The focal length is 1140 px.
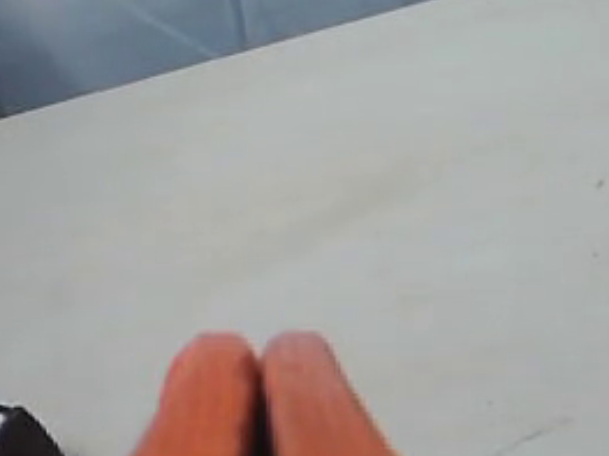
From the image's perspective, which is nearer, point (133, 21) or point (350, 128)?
point (350, 128)

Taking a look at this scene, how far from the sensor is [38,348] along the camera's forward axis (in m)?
0.51

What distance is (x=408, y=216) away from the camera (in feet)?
1.66

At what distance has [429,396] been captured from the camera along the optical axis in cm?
41.2

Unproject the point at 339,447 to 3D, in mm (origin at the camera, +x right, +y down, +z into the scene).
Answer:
(3, 17, 94)

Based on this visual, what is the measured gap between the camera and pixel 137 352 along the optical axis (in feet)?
1.58

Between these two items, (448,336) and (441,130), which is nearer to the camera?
(448,336)

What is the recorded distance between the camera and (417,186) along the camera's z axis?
1.715 feet

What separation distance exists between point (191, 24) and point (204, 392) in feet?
2.30

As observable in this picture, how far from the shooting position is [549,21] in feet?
2.03

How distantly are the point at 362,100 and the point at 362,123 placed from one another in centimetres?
2.6

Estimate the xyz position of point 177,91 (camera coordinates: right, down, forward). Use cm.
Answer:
(-7.7, -8.3, 68.5)

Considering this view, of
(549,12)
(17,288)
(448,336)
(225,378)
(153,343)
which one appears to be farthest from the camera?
(549,12)

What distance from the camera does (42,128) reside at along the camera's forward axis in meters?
0.70

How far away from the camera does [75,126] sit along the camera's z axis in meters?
0.69

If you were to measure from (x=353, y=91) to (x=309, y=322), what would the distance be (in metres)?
0.19

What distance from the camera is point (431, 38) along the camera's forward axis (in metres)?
0.64

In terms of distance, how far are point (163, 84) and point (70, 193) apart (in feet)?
0.39

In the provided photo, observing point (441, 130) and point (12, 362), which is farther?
point (441, 130)

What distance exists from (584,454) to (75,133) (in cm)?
40.0

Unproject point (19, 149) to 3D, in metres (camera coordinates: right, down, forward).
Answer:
(-0.173, -0.047, 0.683)

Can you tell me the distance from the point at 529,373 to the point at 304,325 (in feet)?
0.32

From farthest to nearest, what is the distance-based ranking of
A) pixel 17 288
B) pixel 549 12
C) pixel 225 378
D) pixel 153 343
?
pixel 549 12 → pixel 17 288 → pixel 153 343 → pixel 225 378
